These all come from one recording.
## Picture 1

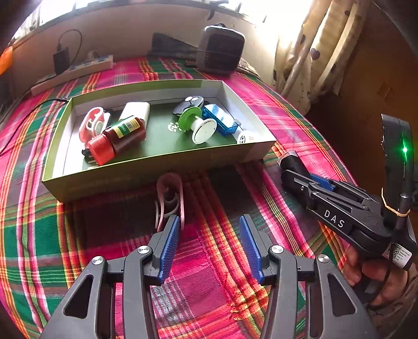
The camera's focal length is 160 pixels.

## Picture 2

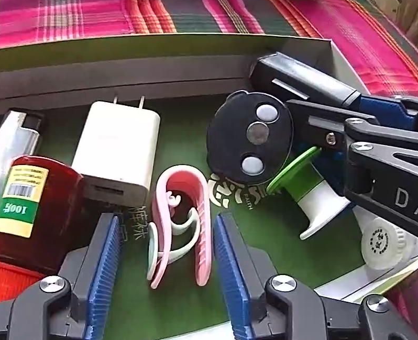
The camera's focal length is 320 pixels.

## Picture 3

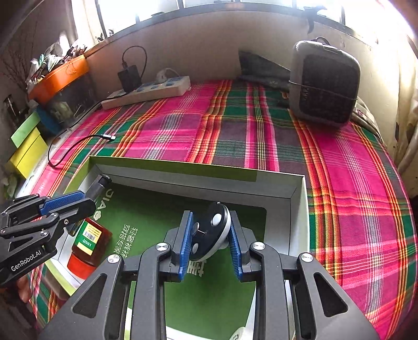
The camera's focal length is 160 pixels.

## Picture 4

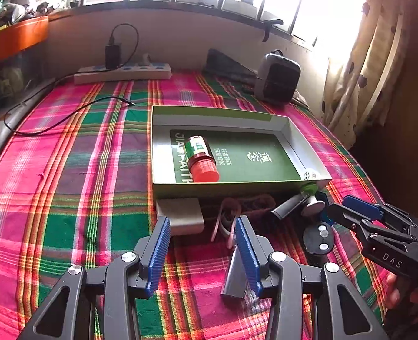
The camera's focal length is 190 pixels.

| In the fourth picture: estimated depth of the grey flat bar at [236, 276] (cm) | 13.9 |
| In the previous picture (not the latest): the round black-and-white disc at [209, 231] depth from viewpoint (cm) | 10.0 |
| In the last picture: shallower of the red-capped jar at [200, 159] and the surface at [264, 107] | red-capped jar at [200, 159] |
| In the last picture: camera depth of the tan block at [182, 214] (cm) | 16.0 |
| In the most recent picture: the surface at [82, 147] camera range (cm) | 21.2 |
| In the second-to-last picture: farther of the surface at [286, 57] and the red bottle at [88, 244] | surface at [286, 57] |
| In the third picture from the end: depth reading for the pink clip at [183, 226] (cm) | 12.5 |
